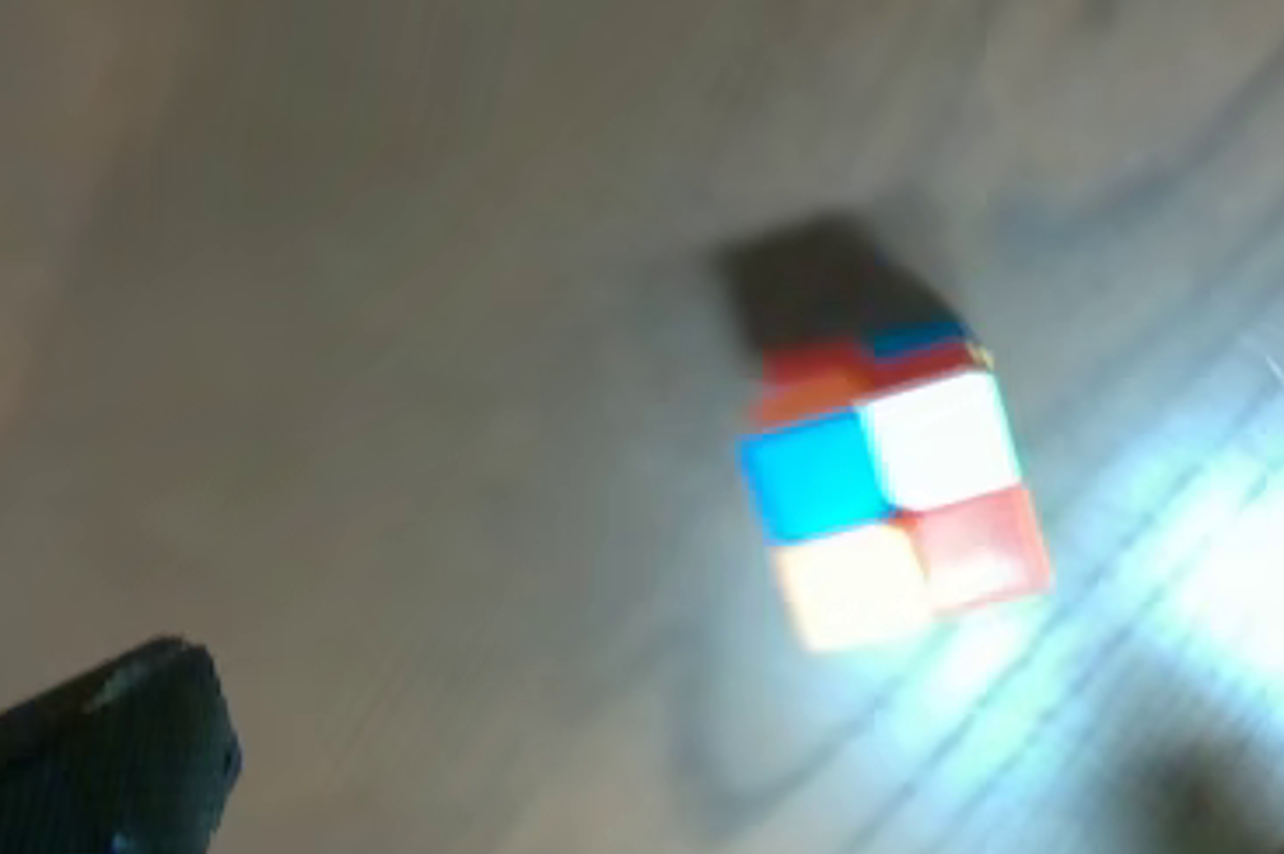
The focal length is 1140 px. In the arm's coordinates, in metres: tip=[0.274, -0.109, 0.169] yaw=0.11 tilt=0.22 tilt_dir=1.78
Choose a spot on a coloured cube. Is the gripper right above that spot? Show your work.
Coloured cube: pixel (876, 453)
Going straight down, the gripper lands at: (774, 322)
Gap right in the picture ≈ 0.020 m
Gap up in the picture ≈ -0.015 m
Picture right, in the arm's axes = (cos(yaw), sin(yaw)) = (cos(0.11), sin(0.11)) = (0.994, 0.110)
Picture up, in the arm's axes = (-sin(yaw), cos(yaw)) = (-0.110, 0.994)
Move = gap right * picture right + gap up * picture up = 0.020 * (0.994, 0.110) + (-0.015) * (-0.110, 0.994) = (0.022, -0.013) m
Target = tip + move = (0.274, -0.109) + (0.022, -0.013) = (0.296, -0.122) m
Length of the move = sqrt(0.022^2 + (-0.013)^2) = 0.026 m
Lined up (within 0.02 m)? 0.026 >= 0.02, so no
